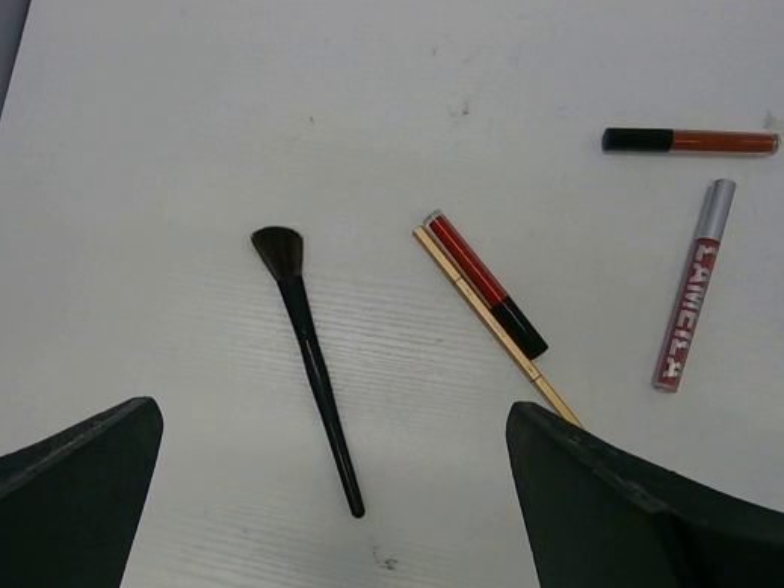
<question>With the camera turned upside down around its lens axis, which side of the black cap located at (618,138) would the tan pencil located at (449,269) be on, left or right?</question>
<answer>Right.</answer>
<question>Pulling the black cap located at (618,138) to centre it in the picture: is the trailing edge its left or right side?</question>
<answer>Right.</answer>
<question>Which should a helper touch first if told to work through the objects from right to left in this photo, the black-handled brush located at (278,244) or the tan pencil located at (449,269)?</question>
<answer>The tan pencil.</answer>
